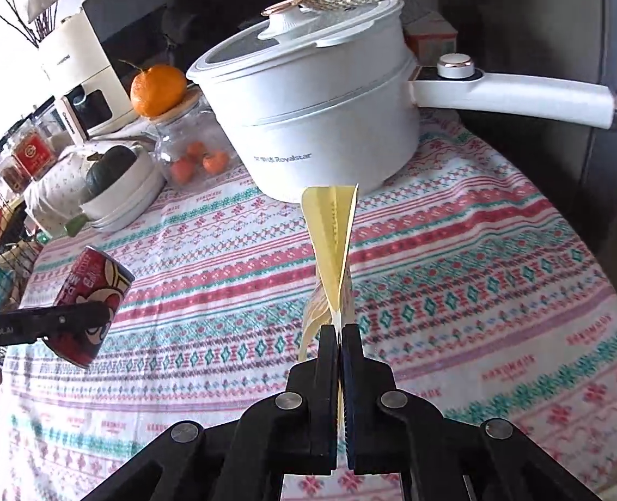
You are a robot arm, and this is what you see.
A straight line from the yellow snack pouch at (333, 236) to the long handle at (518, 95) would be 0.233 metres long.
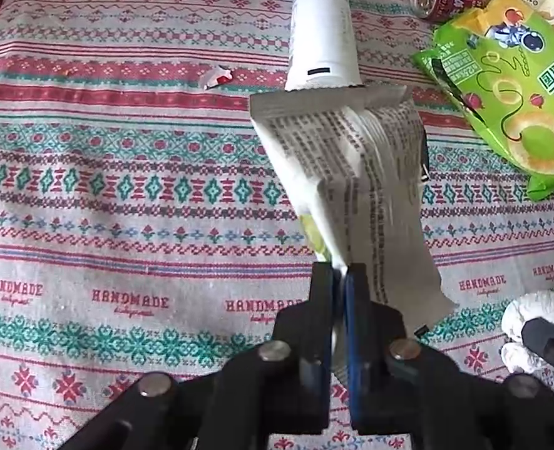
A straight line from the grey printed snack wrapper at (355, 179) to the spot at pixel (238, 231) would be 0.108 metres long.
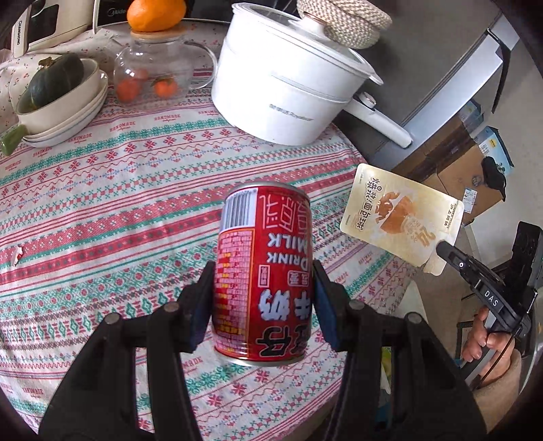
A straight line from the white electric pot at (288, 88) to the red milk drink can at (265, 271) would be 0.248 metres long.
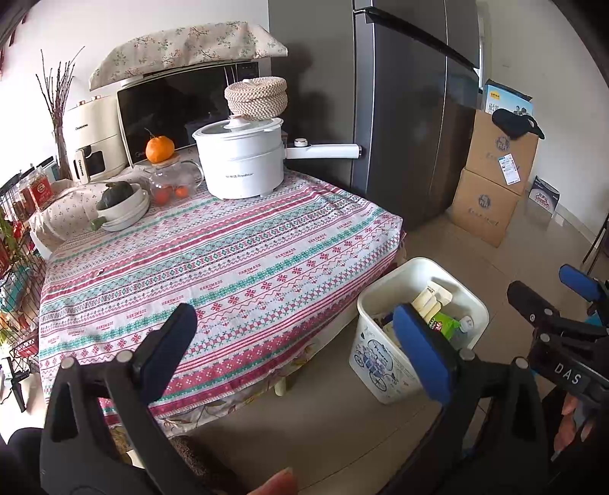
A straight line from the white electric pot at (244, 160) to the microwave at (183, 110) would be 0.301 metres long.
